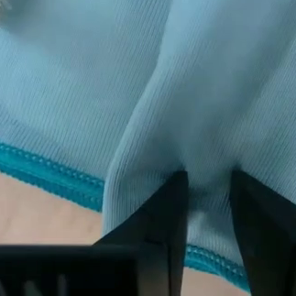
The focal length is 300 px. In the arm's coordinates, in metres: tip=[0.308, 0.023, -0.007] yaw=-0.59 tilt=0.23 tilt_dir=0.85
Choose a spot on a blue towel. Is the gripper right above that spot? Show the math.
Blue towel: at (246, 86)
Spot straight below the gripper: (203, 185)
Error right in the picture ≈ 0.015 m
Error up in the picture ≈ 0.035 m
Picture right, in the arm's axes = (cos(yaw), sin(yaw)) = (cos(-0.59), sin(-0.59)) = (0.831, -0.556)
Picture up, in the arm's axes = (-sin(yaw), cos(yaw)) = (0.556, 0.831)
Move = error right · picture right + error up · picture up = 0.015 · (0.831, -0.556) + 0.035 · (0.556, 0.831) = (0.032, 0.021) m
Target = tip + move = (0.308, 0.023) + (0.032, 0.021) = (0.340, 0.044) m
Distance to move = √(0.032² + 0.021²) = 0.038 m
Lined up (within 0.02 m)? 0.038 ≥ 0.02, so no
